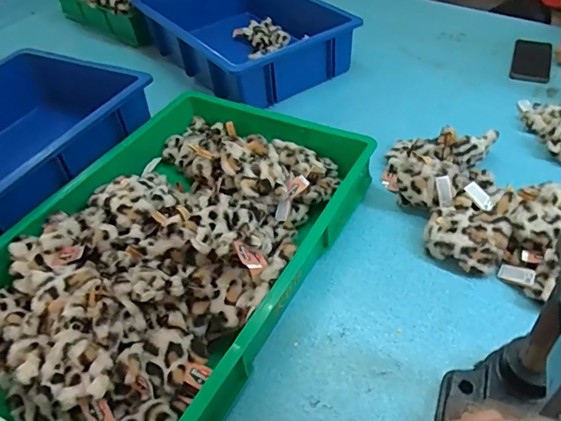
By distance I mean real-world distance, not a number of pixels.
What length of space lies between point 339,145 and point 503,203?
0.897 feet

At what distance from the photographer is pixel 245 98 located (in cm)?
90.1

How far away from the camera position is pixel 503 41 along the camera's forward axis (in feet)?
3.47

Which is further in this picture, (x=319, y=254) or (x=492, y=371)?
(x=319, y=254)

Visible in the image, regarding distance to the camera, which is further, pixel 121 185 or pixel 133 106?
pixel 133 106

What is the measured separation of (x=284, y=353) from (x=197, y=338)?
10.6 cm

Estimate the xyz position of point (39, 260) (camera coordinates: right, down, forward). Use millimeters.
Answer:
(-285, 59, 593)

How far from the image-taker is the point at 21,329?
541mm

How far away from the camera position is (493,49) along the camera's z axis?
3.400 ft

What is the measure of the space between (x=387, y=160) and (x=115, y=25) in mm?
756

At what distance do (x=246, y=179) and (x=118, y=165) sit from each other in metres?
0.22

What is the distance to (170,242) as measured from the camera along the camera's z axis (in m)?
0.60

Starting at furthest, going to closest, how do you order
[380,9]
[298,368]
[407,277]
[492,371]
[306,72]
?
1. [380,9]
2. [306,72]
3. [407,277]
4. [298,368]
5. [492,371]

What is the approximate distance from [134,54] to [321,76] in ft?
1.55

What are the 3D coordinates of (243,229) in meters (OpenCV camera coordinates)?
(-0.043, 0.023, 0.573)

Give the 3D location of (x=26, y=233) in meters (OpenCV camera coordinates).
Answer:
(-0.321, 0.030, 0.632)

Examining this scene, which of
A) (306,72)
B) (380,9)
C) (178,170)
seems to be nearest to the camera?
(178,170)

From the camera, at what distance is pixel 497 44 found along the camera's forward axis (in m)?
1.05

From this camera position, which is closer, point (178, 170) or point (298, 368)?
point (298, 368)

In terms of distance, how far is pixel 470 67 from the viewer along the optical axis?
1.00 meters

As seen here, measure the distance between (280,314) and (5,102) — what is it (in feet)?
2.21

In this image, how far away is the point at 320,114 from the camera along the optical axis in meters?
0.89

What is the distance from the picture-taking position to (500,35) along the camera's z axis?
107.2cm
